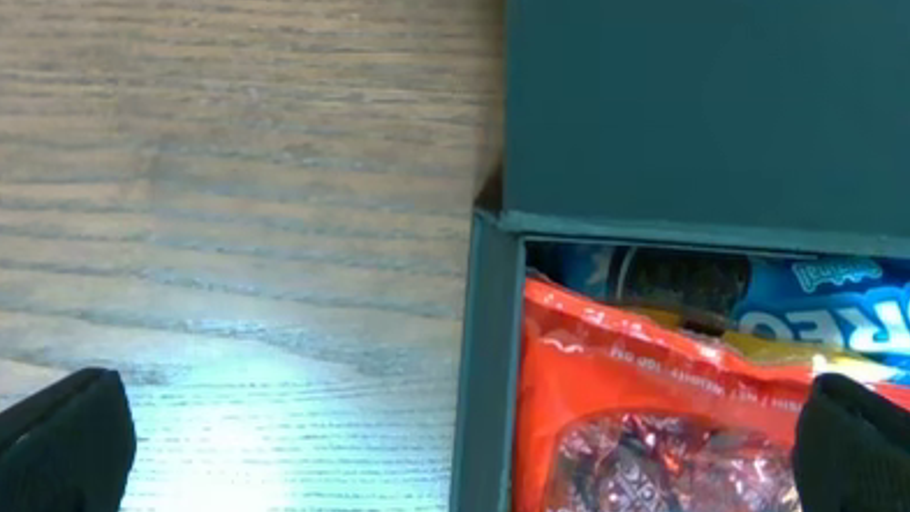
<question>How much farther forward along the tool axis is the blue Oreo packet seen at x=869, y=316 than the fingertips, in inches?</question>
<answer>Looks like 4.4 inches.</answer>
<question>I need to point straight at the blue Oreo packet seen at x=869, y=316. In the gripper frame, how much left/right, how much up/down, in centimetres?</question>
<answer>Move 12.6 centimetres right and 7.5 centimetres down.</answer>
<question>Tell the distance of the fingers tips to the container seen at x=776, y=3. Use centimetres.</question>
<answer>I estimate 17.1 centimetres.</answer>
